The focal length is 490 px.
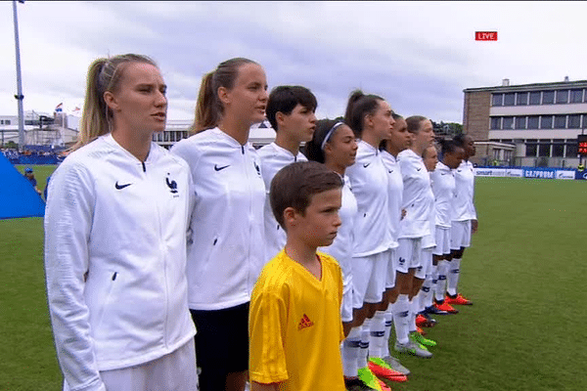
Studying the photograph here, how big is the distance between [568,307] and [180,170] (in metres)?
6.13

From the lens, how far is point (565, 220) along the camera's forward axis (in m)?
14.9

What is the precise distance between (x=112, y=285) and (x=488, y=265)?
8.42 metres

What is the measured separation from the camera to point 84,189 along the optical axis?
6.01 ft

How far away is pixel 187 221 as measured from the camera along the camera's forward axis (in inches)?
89.8

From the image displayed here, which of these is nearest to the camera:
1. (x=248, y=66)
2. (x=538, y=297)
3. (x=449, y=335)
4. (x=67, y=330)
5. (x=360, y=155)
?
(x=67, y=330)

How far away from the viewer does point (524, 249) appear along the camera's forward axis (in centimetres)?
1048

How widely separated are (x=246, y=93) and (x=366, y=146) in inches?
66.4

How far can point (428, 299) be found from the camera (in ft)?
19.9

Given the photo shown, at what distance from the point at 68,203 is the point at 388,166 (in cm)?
317

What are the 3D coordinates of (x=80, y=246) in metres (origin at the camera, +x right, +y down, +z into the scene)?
(-0.78, 0.19, 1.80)

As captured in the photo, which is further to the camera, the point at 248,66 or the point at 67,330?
the point at 248,66

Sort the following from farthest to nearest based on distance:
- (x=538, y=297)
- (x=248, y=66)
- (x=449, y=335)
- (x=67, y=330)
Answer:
(x=538, y=297), (x=449, y=335), (x=248, y=66), (x=67, y=330)

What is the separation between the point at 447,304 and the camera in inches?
259

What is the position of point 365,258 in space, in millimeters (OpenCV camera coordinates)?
(575, 505, 3934)

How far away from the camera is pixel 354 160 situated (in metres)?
3.72

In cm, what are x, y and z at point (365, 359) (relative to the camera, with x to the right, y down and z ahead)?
(61, 139, 416)

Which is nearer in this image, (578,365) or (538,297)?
(578,365)

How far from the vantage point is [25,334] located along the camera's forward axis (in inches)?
200

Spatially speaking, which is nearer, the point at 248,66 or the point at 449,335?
the point at 248,66

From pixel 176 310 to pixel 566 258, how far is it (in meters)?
9.57

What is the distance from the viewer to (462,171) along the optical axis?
22.9 ft

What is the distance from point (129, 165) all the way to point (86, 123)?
1.09 feet
